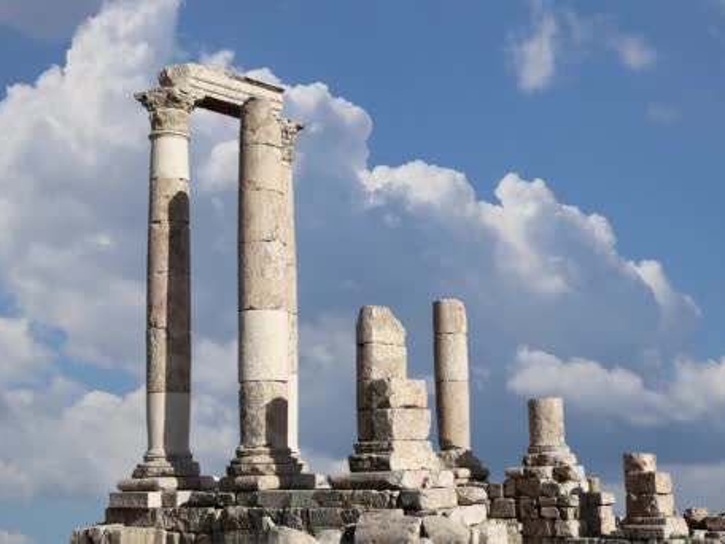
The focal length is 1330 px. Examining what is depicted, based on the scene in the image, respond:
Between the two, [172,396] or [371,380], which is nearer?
[371,380]

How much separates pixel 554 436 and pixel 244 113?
35.2ft

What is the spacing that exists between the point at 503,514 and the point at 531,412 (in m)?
2.58

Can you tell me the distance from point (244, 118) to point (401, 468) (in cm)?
749

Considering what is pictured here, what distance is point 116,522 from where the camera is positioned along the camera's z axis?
2496cm

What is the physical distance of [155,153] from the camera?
26.7 meters

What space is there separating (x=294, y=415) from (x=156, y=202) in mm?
6012

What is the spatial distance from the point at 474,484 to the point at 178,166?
923cm

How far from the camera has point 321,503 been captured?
21164 millimetres

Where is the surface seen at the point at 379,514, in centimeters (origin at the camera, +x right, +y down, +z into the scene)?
(24, 354, 1947)

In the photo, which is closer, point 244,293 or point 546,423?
point 244,293

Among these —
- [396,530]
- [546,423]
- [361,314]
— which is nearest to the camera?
[396,530]

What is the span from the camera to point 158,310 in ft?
85.4

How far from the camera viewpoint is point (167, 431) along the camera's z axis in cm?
2573

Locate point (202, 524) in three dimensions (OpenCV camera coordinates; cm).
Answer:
(-275, 434, 2302)

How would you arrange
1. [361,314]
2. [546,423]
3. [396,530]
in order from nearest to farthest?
1. [396,530]
2. [361,314]
3. [546,423]

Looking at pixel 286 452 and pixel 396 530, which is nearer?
pixel 396 530

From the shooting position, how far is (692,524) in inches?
1116

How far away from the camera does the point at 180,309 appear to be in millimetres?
26180

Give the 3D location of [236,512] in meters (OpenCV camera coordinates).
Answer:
(-2.11, 4.01, 22.24)

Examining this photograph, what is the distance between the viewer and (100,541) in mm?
23410

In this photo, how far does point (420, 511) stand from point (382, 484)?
97cm

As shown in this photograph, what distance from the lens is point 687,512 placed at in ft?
94.2
